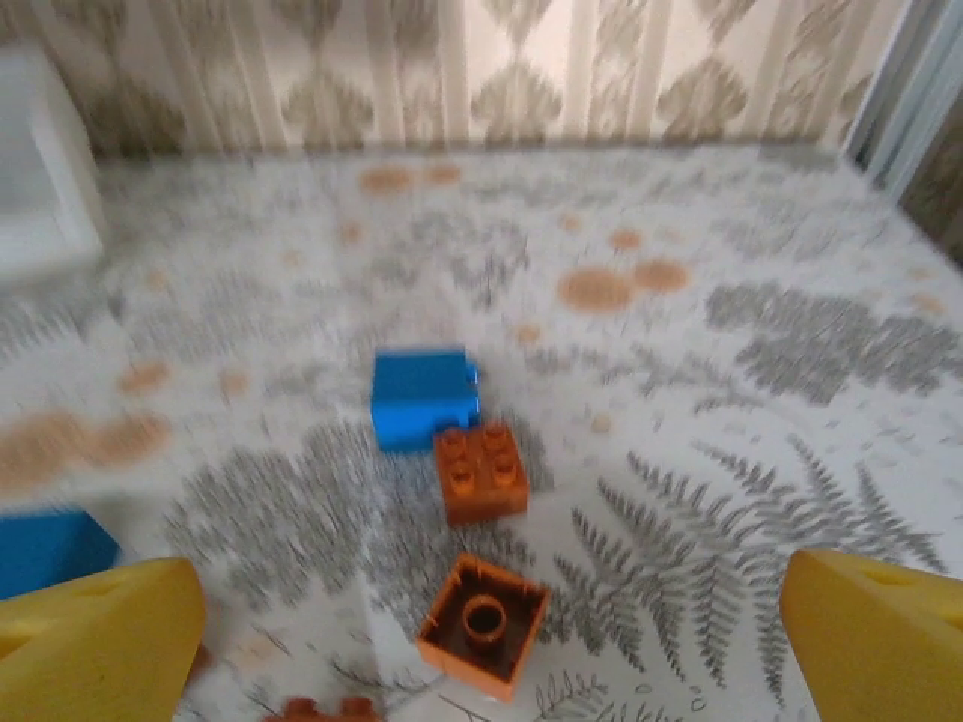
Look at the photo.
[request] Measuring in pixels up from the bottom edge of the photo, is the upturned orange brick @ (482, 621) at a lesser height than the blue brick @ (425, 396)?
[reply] yes
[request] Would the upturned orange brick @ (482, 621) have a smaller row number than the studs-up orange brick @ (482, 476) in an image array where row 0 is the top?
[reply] no
